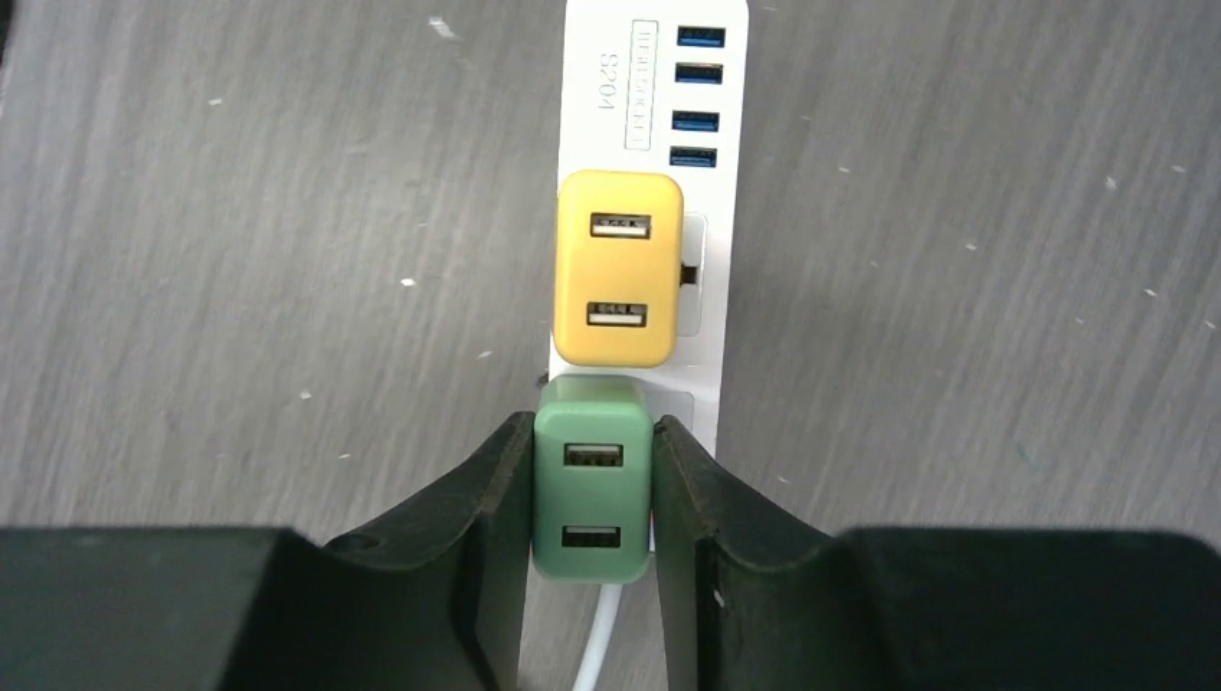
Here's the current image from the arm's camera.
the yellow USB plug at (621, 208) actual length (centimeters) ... 3.9
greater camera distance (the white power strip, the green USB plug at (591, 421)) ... white power strip
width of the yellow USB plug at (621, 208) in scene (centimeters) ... 2.5
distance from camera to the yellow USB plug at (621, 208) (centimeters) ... 12.4
